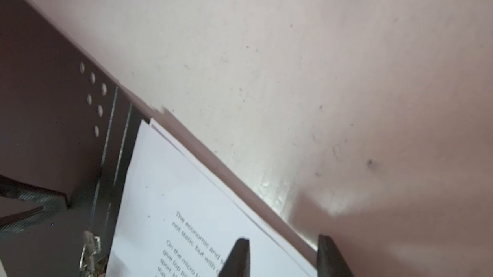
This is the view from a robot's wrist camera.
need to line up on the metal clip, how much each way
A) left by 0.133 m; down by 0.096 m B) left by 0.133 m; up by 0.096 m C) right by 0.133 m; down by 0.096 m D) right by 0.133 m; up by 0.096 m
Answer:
A
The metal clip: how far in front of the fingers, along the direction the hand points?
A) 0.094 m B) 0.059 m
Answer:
B
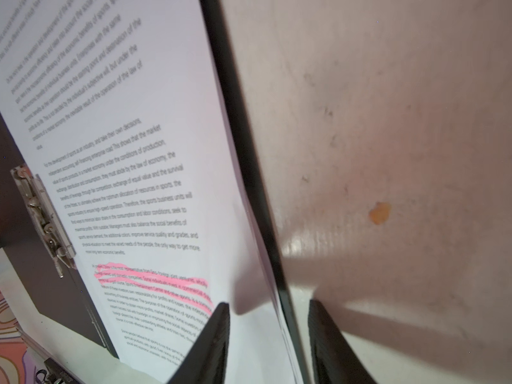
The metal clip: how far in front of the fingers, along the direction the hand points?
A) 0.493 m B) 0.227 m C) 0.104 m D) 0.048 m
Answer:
C
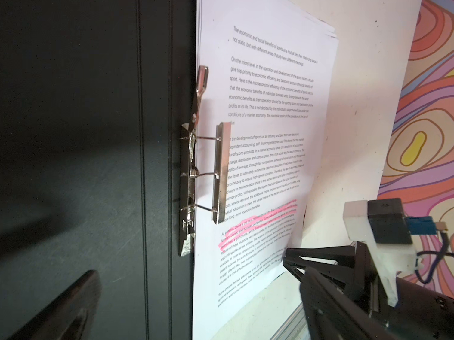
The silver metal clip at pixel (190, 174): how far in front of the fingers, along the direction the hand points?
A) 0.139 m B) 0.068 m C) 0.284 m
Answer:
B
